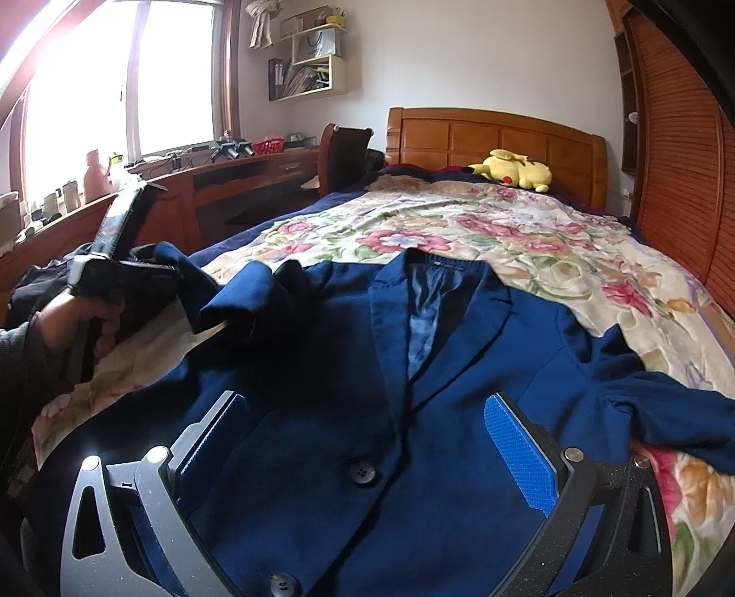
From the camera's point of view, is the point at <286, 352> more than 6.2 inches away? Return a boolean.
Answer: true
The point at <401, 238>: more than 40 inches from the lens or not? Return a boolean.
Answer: false
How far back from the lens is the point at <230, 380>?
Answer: 10.3 inches
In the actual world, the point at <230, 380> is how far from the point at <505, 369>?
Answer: 11.2 inches
